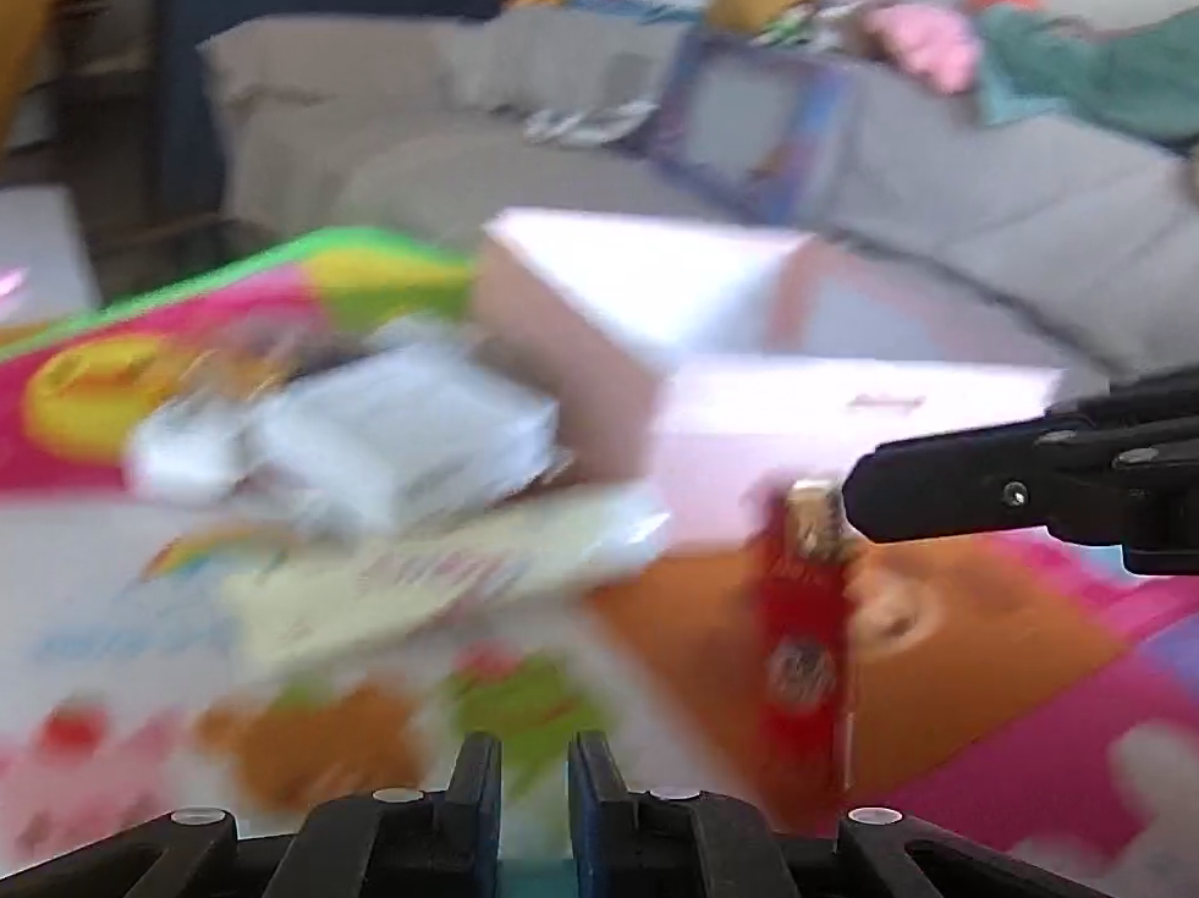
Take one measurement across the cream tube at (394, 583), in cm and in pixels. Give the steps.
Real size ≈ 13.2 cm
Edge pixels: (239, 628), (662, 508)
Size in the image = √((662 − 239)² + (628 − 508)²) = 440 px
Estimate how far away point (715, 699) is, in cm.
25.0
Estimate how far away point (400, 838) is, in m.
0.096
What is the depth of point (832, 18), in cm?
124.9
